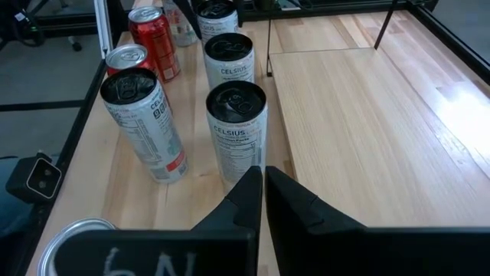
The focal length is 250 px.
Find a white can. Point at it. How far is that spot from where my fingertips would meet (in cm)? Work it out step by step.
Where the fingertips would meet: pixel (267, 178), depth: about 10.9 cm
White can: pixel (217, 12), depth: about 32.6 cm
Ahead = object depth - fingertip depth = 32.6 - 10.9 = 21.7 cm
Right of the fingertips: about -4.5 cm
Down from the fingertips: about -18.1 cm
Straight-line distance = sqrt(ahead^2 + right^2 + down^2) = sqrt(21.7^2 + (-4.5)^2 + (-18.1)^2) = 28.6 cm
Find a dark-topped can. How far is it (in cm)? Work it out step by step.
Pixel: (228, 48)
Edge pixels: (205, 63), (254, 55)
Span in the image = sqrt((254 - 205)^2 + (63 - 55)^2) = 50 px
Real span: about 5.4 cm
Distance = focal length * real span / span in the image = 250 * 5.4 / 50 = 27.0 cm
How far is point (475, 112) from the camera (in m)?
0.41
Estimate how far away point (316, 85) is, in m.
0.40
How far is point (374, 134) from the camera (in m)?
0.33
